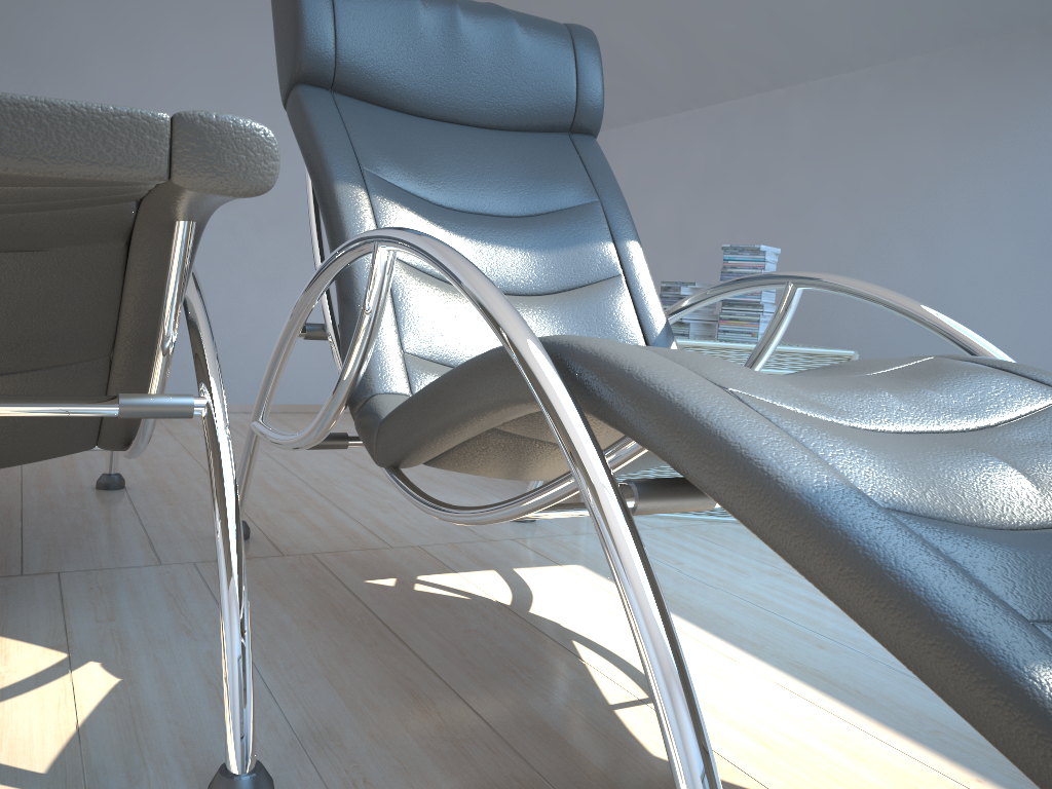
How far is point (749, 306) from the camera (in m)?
2.70
